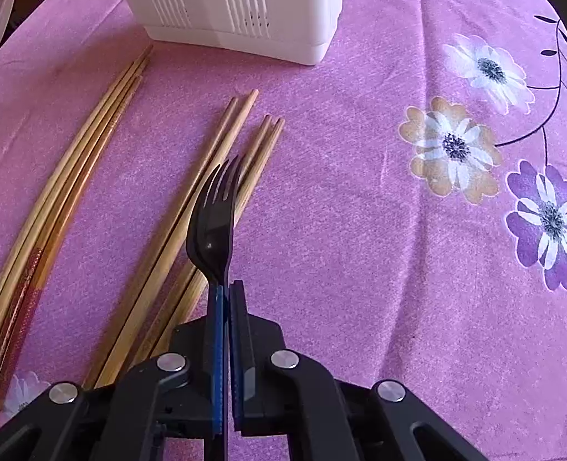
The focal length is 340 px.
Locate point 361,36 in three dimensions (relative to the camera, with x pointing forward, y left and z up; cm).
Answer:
(19.7, -5.7, 12.6)

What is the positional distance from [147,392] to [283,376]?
3.2cm

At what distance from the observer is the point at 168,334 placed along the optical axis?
5.35 inches

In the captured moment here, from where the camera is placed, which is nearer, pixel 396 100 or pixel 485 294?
pixel 485 294

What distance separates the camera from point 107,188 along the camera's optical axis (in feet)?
0.544

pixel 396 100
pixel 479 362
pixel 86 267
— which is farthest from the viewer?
pixel 396 100

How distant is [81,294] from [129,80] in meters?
0.141

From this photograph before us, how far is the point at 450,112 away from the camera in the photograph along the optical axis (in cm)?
17.2

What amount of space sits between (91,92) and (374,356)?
9.13 inches

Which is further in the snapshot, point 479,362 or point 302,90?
point 302,90

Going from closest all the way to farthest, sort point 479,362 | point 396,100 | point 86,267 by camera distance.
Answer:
point 479,362, point 86,267, point 396,100

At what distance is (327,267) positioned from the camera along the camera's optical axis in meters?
0.146

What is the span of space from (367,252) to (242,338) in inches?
3.08

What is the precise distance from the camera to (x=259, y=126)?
0.572ft

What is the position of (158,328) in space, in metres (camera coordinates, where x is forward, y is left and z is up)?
(0.137, 0.053, -0.043)

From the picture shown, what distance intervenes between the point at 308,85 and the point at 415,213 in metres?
0.093

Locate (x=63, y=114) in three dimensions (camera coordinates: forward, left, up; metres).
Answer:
(0.189, 0.148, 0.080)

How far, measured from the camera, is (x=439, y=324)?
5.30 inches

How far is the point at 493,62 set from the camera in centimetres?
18.6

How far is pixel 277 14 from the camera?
0.155m

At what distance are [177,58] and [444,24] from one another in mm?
199

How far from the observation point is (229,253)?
13.0cm

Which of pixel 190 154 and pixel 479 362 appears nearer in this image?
pixel 479 362
